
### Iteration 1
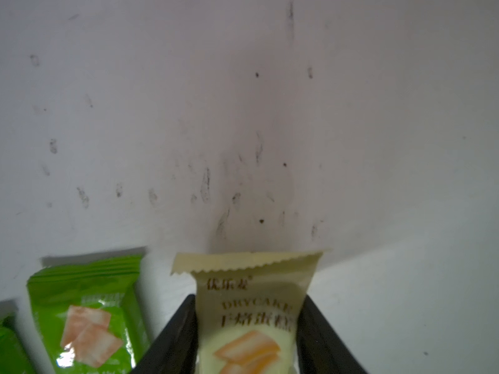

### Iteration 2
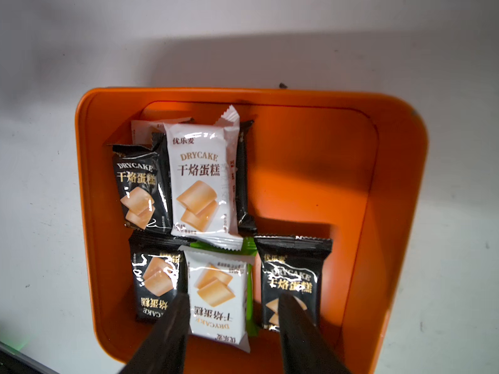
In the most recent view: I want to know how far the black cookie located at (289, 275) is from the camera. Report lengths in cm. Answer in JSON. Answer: {"result_cm": 15.6}

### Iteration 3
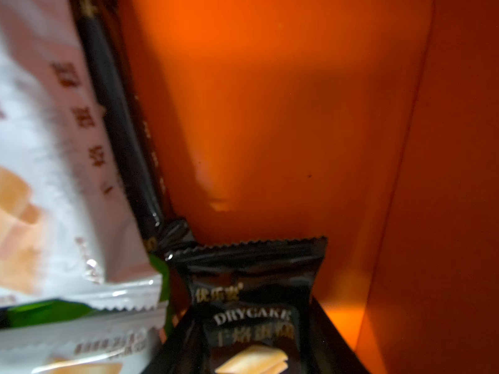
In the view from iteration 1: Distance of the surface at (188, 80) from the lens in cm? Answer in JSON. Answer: {"result_cm": 8.9}
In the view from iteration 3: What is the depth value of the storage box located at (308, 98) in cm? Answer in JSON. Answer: {"result_cm": 6.4}

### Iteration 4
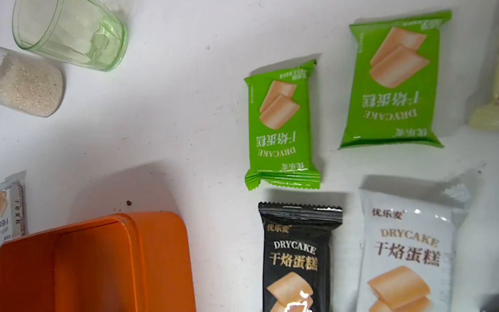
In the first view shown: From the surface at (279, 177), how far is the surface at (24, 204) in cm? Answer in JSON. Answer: {"result_cm": 12.2}
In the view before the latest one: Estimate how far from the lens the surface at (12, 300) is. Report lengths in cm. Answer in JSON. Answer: {"result_cm": 5.6}
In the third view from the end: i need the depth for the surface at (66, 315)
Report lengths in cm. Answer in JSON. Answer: {"result_cm": 23.6}
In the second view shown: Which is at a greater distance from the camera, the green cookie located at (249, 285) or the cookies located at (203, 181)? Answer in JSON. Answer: {"result": "green cookie"}
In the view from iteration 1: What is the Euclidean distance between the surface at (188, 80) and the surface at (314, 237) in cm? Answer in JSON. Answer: {"result_cm": 8.9}
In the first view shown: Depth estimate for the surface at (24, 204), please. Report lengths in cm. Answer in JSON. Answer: {"result_cm": 9.7}
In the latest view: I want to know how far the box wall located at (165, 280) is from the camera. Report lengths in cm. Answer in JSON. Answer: {"result_cm": 20.6}
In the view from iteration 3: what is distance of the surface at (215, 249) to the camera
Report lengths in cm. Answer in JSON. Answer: {"result_cm": 6.9}
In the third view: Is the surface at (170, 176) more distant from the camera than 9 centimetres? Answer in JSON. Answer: {"result": false}
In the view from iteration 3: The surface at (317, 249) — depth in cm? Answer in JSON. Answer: {"result_cm": 7.1}
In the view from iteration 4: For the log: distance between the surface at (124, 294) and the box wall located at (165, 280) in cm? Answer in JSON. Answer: {"result_cm": 8.2}
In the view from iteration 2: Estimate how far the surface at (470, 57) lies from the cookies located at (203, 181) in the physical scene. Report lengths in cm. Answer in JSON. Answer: {"result_cm": 16.8}
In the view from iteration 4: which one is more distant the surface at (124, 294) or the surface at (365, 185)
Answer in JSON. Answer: {"result": "surface at (124, 294)"}
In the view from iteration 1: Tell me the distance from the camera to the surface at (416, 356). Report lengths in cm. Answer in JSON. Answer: {"result_cm": 11.8}
